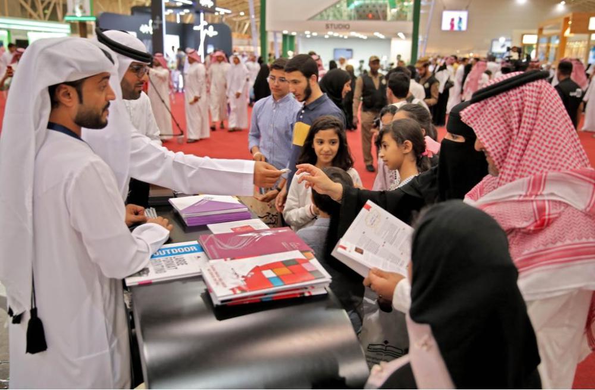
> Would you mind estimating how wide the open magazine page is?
approx. 0.22 m
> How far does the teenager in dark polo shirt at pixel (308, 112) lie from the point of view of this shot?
approx. 3.66 m
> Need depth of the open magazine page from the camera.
approx. 2.18 m
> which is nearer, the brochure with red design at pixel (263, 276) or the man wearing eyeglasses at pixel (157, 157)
the brochure with red design
